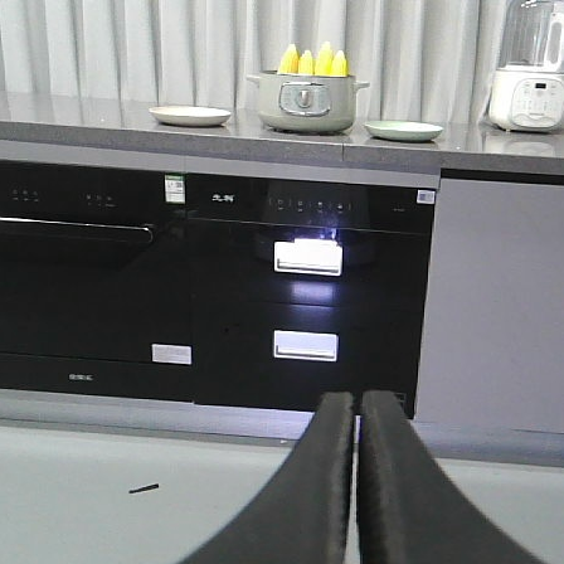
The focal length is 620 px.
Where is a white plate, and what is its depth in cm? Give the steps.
Pixel: (174, 113)
Edge pixels: (154, 115), (229, 115)
Size in the image = 229 − 154 = 75 px
True size ≈ 17.8 cm
Depth = focal length × true size / size in the image = 620 × 17.8 / 75 = 147.1 cm
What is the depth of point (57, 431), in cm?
170.4
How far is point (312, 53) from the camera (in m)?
1.950
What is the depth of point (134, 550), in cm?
132.2
